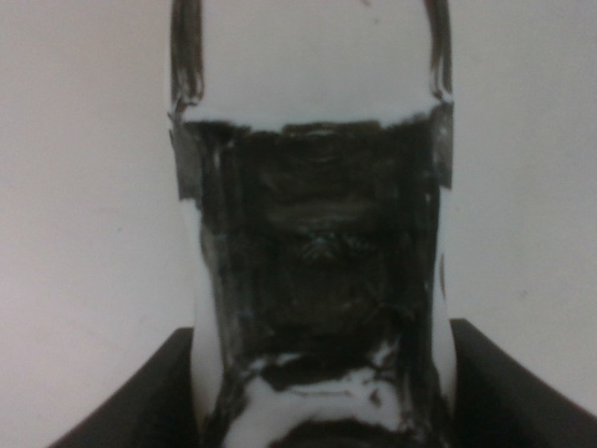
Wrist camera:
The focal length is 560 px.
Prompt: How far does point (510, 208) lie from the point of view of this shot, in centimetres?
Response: 13.1 centimetres

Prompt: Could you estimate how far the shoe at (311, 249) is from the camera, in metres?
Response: 0.080 metres

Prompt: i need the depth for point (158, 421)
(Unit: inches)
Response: 3.1 inches

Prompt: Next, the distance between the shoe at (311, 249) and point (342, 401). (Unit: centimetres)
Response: 2.1 centimetres

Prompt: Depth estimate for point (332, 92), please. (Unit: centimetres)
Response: 8.1 centimetres

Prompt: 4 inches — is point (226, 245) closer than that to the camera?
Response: Yes

